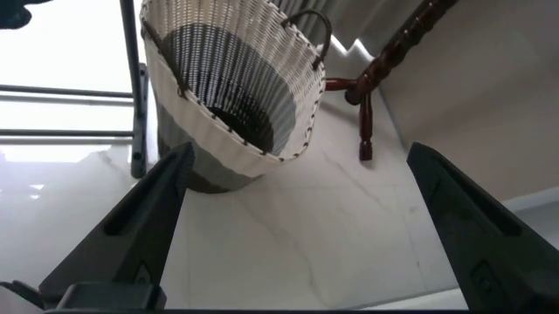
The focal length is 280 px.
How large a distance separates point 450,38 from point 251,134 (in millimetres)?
901

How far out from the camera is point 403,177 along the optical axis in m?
1.205

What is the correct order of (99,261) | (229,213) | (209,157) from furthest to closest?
(229,213)
(209,157)
(99,261)

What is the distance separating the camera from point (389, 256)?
100.5cm

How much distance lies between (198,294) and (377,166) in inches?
32.89

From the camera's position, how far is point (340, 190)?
1064 mm

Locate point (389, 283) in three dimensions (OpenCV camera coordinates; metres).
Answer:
(0.385, 0.433, 0.962)

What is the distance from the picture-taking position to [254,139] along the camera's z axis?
0.911 metres

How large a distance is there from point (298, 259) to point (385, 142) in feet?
2.263

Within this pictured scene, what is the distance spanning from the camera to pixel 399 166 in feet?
4.038

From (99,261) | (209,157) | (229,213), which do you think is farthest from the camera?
(229,213)

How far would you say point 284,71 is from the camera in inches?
29.29

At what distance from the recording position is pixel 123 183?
0.804 meters

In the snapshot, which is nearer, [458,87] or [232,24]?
[232,24]

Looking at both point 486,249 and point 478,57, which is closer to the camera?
point 486,249

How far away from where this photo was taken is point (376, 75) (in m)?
1.020

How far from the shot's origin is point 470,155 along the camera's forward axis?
106.4 centimetres

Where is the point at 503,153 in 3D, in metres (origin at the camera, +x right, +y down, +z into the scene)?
(0.788, -0.011, 0.974)

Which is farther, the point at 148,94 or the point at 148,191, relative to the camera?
the point at 148,94

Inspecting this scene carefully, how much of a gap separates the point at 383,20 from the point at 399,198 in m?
0.828

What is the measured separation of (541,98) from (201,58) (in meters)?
1.071

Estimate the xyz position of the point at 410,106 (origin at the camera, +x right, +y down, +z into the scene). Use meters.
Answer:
(0.602, -0.229, 1.282)

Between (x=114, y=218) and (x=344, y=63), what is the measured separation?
1.429 m
